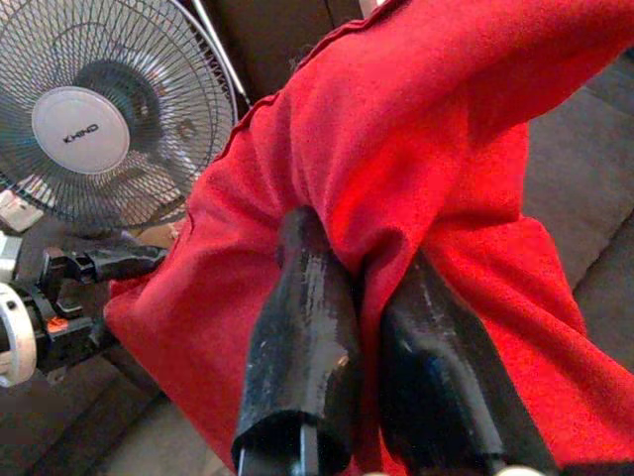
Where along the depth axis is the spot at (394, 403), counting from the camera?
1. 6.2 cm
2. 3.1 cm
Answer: 1
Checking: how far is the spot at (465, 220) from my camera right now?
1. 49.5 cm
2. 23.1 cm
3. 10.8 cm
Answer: 3
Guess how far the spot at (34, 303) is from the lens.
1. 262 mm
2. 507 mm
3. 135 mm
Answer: 1
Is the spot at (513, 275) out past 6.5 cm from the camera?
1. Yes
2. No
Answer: 1
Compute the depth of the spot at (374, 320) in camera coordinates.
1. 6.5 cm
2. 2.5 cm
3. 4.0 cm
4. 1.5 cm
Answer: 1
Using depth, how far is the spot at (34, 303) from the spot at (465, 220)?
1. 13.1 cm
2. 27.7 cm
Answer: 2
